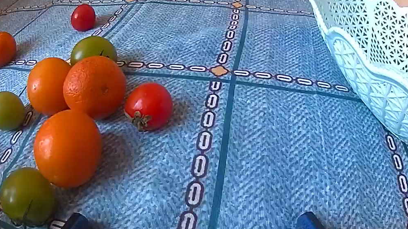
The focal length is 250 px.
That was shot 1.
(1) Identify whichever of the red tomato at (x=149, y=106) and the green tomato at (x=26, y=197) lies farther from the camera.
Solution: red tomato
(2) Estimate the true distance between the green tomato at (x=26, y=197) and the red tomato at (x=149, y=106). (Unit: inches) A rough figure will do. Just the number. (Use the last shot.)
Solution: 3
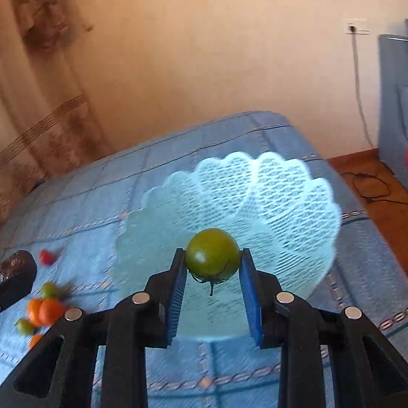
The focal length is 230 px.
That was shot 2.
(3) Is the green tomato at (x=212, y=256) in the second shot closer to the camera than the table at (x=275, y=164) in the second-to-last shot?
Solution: yep
